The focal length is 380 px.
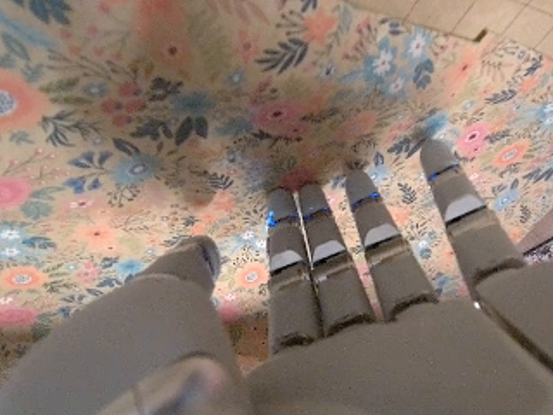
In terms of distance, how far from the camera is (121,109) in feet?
0.334

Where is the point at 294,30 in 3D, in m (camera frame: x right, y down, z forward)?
(0.005, -0.040, 0.097)

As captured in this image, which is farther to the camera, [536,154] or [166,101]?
[536,154]

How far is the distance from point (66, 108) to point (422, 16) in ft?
0.305

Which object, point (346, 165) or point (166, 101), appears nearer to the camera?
point (166, 101)

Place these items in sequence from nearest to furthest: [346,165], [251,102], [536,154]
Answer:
1. [251,102]
2. [346,165]
3. [536,154]

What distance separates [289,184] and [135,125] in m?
0.058

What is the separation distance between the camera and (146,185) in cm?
12.5

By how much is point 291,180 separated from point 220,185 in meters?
0.026

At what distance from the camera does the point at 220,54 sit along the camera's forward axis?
97 mm

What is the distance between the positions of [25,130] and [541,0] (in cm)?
14.1

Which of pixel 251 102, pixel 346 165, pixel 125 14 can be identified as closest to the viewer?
pixel 125 14

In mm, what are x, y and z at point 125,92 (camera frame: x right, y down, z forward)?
(-37, -26, 98)

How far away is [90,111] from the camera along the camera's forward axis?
0.100 meters

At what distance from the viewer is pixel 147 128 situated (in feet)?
0.356

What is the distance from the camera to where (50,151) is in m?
0.106

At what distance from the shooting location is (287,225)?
0.124 metres

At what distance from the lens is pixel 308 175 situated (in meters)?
0.143

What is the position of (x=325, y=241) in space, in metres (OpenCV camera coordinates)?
(0.015, 0.009, 0.114)

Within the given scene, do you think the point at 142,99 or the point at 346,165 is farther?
the point at 346,165

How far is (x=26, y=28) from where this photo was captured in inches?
3.23
